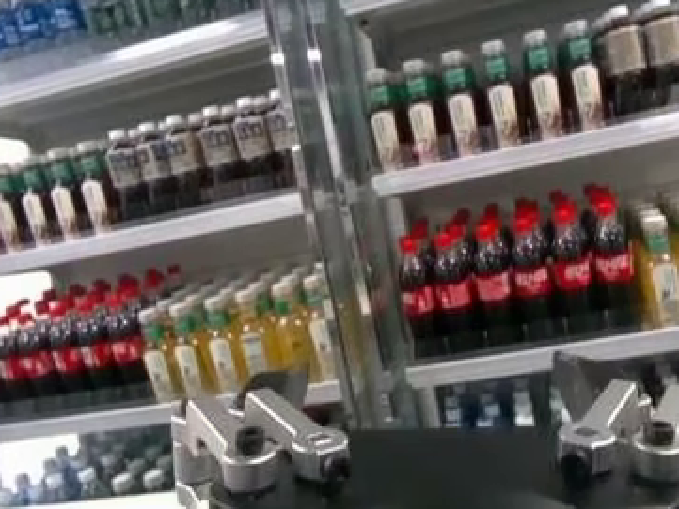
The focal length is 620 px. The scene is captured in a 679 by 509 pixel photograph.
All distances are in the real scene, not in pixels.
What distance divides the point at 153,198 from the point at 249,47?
1.181 ft

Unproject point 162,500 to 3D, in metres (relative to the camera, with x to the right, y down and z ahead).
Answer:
(-0.179, 0.253, 0.670)

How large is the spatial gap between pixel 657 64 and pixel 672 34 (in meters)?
0.054

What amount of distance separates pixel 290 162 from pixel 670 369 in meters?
0.855

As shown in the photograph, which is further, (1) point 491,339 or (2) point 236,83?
(2) point 236,83

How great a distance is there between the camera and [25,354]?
1390 millimetres

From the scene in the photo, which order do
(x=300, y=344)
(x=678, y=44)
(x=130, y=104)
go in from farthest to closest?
(x=130, y=104) > (x=300, y=344) > (x=678, y=44)

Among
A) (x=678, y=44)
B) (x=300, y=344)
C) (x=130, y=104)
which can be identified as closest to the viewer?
(x=678, y=44)

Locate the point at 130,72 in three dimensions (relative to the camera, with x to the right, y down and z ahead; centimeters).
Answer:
(-40.7, -36.2, 126.5)

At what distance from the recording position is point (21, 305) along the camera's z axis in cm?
158.7

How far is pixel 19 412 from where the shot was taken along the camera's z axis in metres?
1.423

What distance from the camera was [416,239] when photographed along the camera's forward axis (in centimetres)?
113.4

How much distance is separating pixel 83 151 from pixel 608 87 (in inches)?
41.20

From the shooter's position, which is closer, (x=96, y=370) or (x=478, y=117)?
(x=478, y=117)

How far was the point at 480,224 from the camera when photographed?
111.1 cm

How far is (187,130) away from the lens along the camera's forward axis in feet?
4.141

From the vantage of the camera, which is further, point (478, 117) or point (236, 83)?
point (236, 83)

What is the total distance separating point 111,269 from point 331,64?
921mm

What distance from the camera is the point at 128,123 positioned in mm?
1597

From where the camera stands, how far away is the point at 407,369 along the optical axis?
1117mm

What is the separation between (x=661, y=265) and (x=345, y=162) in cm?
56.3

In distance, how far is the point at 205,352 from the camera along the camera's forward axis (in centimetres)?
127.4

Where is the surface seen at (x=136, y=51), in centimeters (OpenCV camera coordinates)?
(-39.0, -39.6, 124.1)
